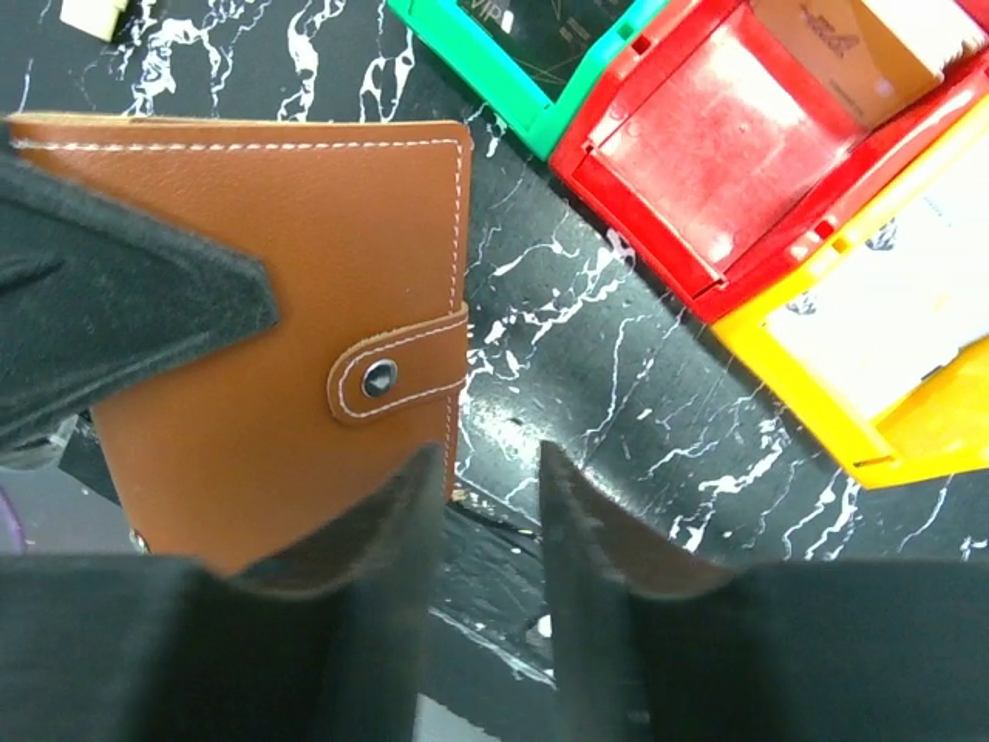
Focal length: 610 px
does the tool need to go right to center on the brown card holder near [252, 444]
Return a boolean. false
